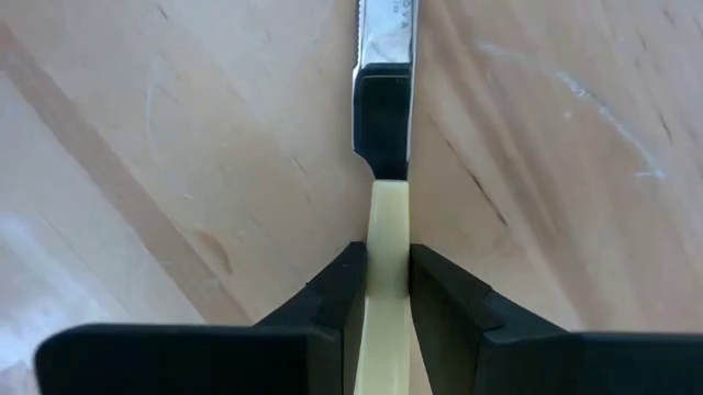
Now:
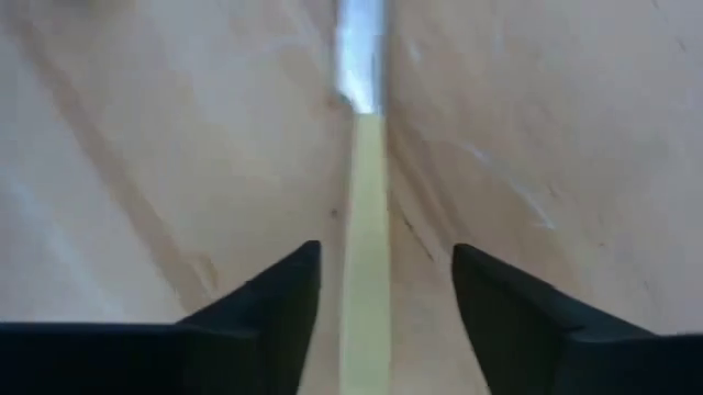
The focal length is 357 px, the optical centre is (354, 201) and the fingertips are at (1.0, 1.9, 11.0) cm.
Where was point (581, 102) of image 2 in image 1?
out of view
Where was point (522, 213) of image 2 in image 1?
[622, 160]
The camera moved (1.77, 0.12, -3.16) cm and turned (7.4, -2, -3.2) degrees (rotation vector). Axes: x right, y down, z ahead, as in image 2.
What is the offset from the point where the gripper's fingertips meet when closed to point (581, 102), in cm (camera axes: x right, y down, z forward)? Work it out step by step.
Same point in image 1: out of view, so can't triangulate
Estimated depth ~ 11.7 cm
Right of the camera = (x - centre x) * depth / focal length = (581 - 354) * 11.7 / 357 = 7.4 cm
Down from the camera = (y - centre y) * depth / focal length = (102 - 201) * 11.7 / 357 = -3.2 cm
From the fingertips = (right, down, depth) - fingertips = (7.4, -3.2, 11.7) - (1.0, 1.9, 11.0) = (6.4, -5.1, 0.7) cm
Between the fingers? no
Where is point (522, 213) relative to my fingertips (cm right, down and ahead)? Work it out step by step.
Same point in image 1: (622, 160)
Lens distortion: small
Without the rotation = (622, 160) rotated by (-7.4, 2, 3.2) degrees = (642, 221)
Shift in x = 642 - 522 = 120 px
Pixels from centre = 642 - 354 = 288 px
Depth = (focal length * move right - pixels from centre * move ahead) / shift = (357 * 1.77 - 288 * (-3.16)) / 120 = (631.89 - (-910.08)) / 120 = 1541.97 / 120 = 12.8 cm
Right of the camera = (x - centre x) * depth / focal length = (522 - 354) * 12.8 / 357 = 6.0 cm
Down from the camera = (y - centre y) * depth / focal length = (213 - 201) * 12.8 / 357 = 0.4 cm
From the fingertips = (right, down, depth) - fingertips = (6.0, 0.4, 12.8) - (1.0, 1.9, 11.0) = (5.0, -1.5, 1.8) cm
Between the fingers? no
